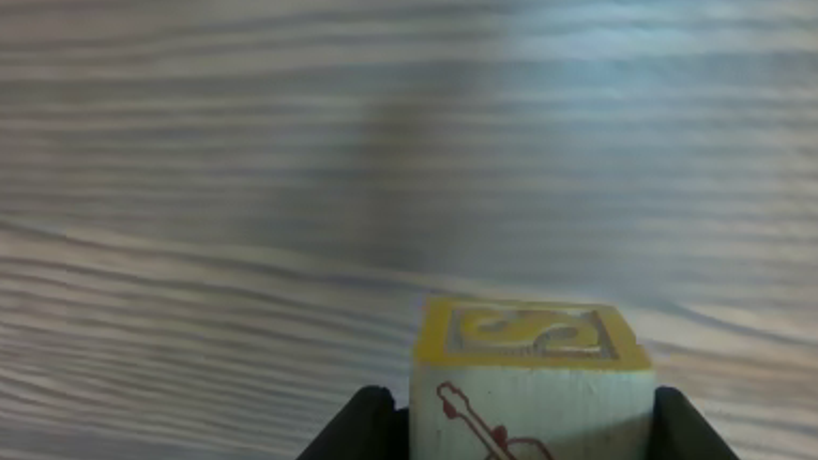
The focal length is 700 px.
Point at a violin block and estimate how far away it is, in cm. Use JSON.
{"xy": [534, 377], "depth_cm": 8.0}
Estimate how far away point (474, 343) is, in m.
0.087
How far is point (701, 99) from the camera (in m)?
0.224
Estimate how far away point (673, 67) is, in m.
0.222
